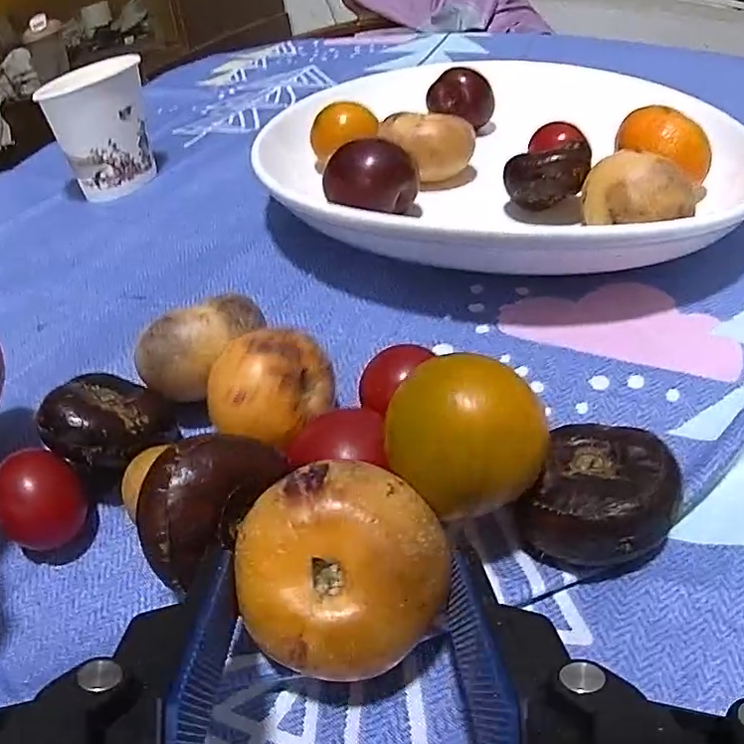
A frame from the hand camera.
If this photo were rotated a quarter turn clockwise, would the orange-brown round fruit at (342, 555) end up above or below the paper cup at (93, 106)?
(a) above
(b) below
Answer: b
If a robot cleared objects in order of distance from the camera, farthest first, would the paper cup be cleared before the orange-brown round fruit at (342, 555)?
(a) no
(b) yes
Answer: b
If the paper cup were packed so it is in the same image column as the dark brown fruit at (602, 501), would that mean pushing it left?
(a) yes
(b) no
Answer: b
Suppose the dark brown fruit at (602, 501) were placed in the paper cup's spot. Would it appear smaller in the camera image than it does now?
(a) no
(b) yes
Answer: b
Looking from the bottom of the picture upward, is the dark brown fruit at (602, 501) seen later than the paper cup?
(a) yes
(b) no
Answer: b
